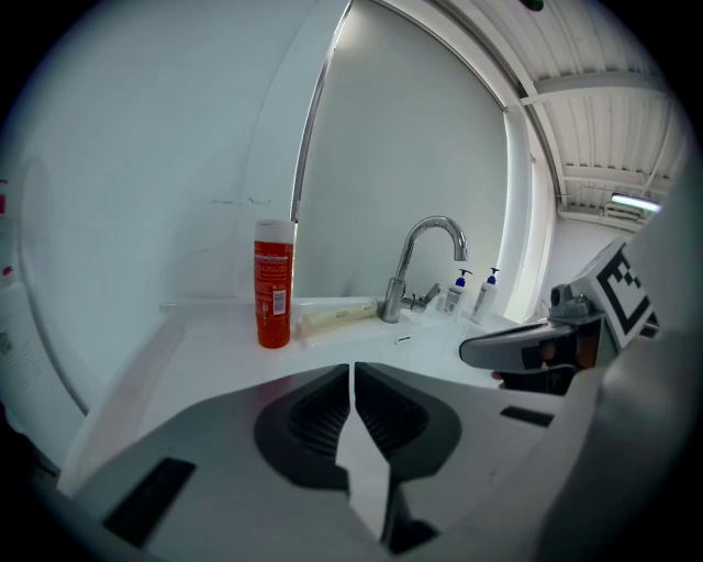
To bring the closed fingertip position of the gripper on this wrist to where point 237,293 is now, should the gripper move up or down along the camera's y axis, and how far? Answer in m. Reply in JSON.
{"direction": "up", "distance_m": 0.030}

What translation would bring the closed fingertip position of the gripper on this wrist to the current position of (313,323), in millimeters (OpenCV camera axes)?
(-72, 19, 175)

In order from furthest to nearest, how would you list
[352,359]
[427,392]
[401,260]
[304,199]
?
[304,199]
[401,260]
[352,359]
[427,392]

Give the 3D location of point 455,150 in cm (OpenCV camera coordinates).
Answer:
(52.6, -65.7, 61.1)

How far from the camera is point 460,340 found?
1.551 ft

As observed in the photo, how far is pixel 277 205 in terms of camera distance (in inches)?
11.46

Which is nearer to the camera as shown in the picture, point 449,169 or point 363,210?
point 363,210

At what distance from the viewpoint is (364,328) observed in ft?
1.178

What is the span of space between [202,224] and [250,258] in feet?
0.384

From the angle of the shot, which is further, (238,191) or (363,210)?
(363,210)

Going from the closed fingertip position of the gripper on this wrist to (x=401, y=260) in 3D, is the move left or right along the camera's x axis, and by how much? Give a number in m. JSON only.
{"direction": "right", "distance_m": 0.112}

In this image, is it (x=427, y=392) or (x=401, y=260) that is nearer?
(x=427, y=392)

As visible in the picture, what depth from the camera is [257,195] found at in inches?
10.68

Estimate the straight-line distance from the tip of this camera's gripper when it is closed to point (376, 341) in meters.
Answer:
0.244

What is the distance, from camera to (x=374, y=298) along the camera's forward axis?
1.446 ft

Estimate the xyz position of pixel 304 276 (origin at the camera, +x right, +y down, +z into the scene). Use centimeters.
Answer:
(-13.6, -1.9, 49.0)

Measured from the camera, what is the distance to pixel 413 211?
593mm

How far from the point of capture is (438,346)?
441mm

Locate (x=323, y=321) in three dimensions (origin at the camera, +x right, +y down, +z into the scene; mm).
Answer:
(-48, 71, 297)

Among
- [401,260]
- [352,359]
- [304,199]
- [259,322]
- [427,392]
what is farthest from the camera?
[304,199]

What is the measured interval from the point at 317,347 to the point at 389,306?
0.640 ft

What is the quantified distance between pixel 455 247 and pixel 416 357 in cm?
29.5

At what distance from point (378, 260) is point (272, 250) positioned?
422 millimetres

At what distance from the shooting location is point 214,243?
0.857 ft

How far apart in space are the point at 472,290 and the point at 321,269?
1.039 meters

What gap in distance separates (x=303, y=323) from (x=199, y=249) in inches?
9.85

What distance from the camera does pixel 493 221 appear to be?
91.3cm
